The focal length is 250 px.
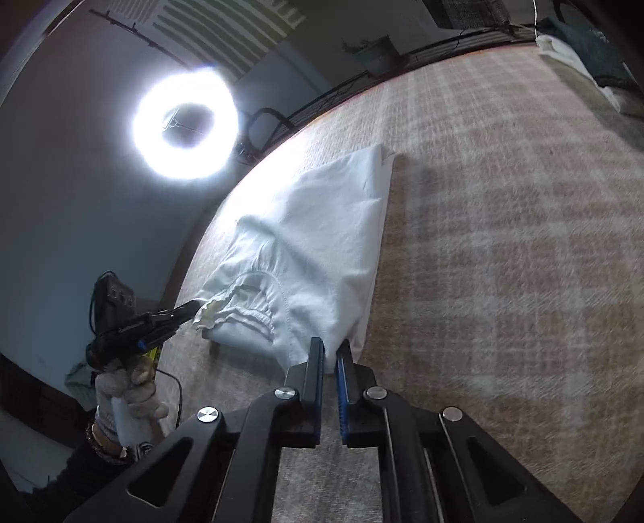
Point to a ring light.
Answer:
[185, 123]

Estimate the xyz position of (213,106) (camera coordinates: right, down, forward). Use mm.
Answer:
(-277, -429, 481)

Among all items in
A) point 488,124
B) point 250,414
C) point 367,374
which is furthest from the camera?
point 488,124

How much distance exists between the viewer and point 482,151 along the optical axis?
0.11 meters

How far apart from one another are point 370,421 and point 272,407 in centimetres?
3.0

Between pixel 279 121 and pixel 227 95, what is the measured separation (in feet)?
2.15

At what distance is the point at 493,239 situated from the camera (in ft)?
0.30

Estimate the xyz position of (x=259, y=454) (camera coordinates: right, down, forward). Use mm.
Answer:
(-16, 45, 49)

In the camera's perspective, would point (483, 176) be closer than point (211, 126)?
Yes

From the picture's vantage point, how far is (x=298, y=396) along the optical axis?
7.6cm

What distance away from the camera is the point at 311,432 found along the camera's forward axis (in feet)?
0.21

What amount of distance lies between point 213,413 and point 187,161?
68.6cm

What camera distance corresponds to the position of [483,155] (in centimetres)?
11.3

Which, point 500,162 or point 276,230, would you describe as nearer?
point 500,162

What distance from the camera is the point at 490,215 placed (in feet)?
0.32

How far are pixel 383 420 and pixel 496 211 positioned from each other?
104mm

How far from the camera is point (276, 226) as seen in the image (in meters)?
0.19

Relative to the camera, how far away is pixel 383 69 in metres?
0.57
